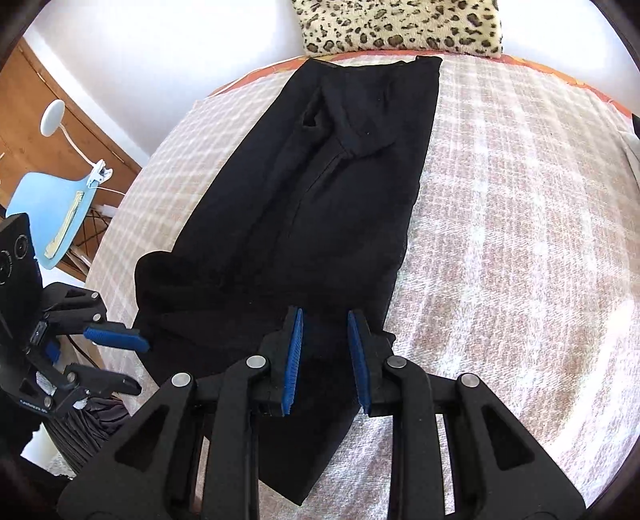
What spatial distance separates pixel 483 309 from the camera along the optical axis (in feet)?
0.385

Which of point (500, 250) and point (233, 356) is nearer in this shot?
point (500, 250)

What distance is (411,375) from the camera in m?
0.069

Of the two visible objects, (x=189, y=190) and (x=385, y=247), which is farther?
(x=189, y=190)

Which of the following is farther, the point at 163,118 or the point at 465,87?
the point at 163,118

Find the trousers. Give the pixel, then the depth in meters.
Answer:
(320, 208), 0.167 meters

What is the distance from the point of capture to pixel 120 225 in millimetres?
353

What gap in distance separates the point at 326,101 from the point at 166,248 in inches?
9.27

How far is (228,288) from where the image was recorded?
17.0 cm

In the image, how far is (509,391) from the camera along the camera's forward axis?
0.092 metres

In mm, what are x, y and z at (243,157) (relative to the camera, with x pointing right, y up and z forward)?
(-83, 102, 237)

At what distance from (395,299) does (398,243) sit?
0.108ft

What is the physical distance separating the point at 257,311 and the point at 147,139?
4.941 ft

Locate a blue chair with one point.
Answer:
[52, 212]

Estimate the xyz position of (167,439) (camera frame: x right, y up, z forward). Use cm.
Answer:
(-4.1, -4.9, 4.1)

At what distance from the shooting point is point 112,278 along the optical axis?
0.935 ft

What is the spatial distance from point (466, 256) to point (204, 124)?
18.06 inches

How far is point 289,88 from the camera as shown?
0.896 feet

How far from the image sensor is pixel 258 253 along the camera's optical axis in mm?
174
